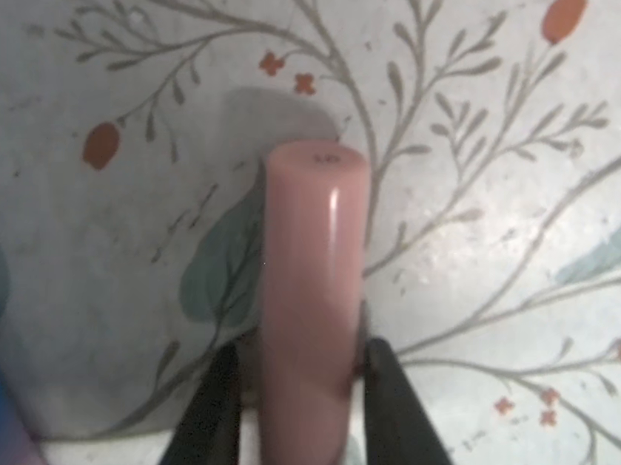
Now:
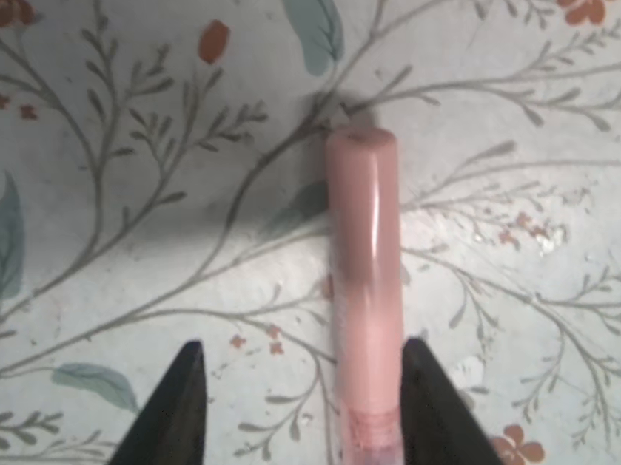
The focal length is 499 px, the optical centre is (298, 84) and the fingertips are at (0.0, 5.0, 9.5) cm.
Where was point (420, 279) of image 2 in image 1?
out of view
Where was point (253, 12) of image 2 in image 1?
out of view
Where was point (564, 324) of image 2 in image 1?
out of view
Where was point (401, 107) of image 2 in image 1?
out of view
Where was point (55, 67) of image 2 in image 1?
[352, 26]
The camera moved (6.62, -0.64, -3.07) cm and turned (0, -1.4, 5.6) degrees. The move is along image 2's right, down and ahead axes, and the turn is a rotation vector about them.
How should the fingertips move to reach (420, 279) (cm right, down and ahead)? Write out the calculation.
In image 1: out of view, so can't triangulate
Depth by eye: about 13.1 cm
Right of the camera: about 3.2 cm
Down from the camera: about 4.8 cm
From the fingertips = (right, down, depth) - fingertips = (3.2, 4.8, 13.1) - (0.0, 5.0, 9.5) = (3.2, -0.2, 3.6) cm
Between the fingers? no
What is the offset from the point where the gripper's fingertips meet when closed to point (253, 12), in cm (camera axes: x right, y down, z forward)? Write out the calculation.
In image 1: out of view, so can't triangulate
Depth by eye: about 11.5 cm
Right of the camera = (x - centre x) * depth / focal length = (253 - 298) * 11.5 / 499 = -1.0 cm
Down from the camera = (y - centre y) * depth / focal length = (12 - 84) * 11.5 / 499 = -1.7 cm
From the fingertips = (right, down, depth) - fingertips = (-1.0, -1.7, 11.5) - (0.0, 5.0, 9.5) = (-1.0, -6.7, 2.0) cm
Between the fingers? no
